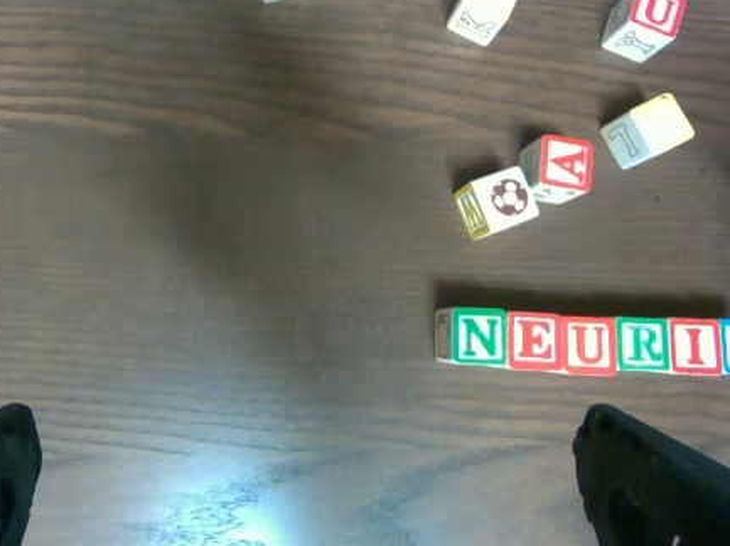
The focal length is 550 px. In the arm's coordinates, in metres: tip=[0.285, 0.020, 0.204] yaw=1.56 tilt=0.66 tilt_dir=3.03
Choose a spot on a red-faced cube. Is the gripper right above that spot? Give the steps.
Red-faced cube: pixel (558, 157)
Going straight down, the gripper lands at: (268, 379)
Error right in the image: about 0.158 m
Error up in the image: about 0.123 m
Image right, in the arm's axes = (cos(yaw), sin(yaw)) = (cos(1.56), sin(1.56)) = (0.011, 1.000)
Image up, in the arm's axes = (-sin(yaw), cos(yaw)) = (-1.000, 0.011)
Move = error right * image right + error up * image up = 0.158 * (0.011, 1.000) + 0.123 * (-1.000, 0.011) = (-0.121, 0.159) m
Goal = tip + move = (0.285, 0.020) + (-0.121, 0.159) = (0.164, 0.179) m
Distance to move = sqrt((-0.121)^2 + 0.159^2) = 0.200 m
Lined up (within 0.02 m)? 0.200 >= 0.02, so no
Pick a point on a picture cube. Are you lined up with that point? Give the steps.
Picture cube: pixel (648, 14)
Going straight down, the gripper lands at: (268, 379)
Error right in the image: about 0.221 m
Error up in the image: about 0.214 m
Image right, in the arm's axes = (cos(yaw), sin(yaw)) = (cos(1.56), sin(1.56)) = (0.011, 1.000)
Image up, in the arm's axes = (-sin(yaw), cos(yaw)) = (-1.000, 0.011)
Move = error right * image right + error up * image up = 0.221 * (0.011, 1.000) + 0.214 * (-1.000, 0.011) = (-0.212, 0.223) m
Goal = tip + move = (0.285, 0.020) + (-0.212, 0.223) = (0.073, 0.243) m
Distance to move = sqrt((-0.212)^2 + 0.223^2) = 0.308 m
Lined up (within 0.02 m)? 0.308 >= 0.02, so no
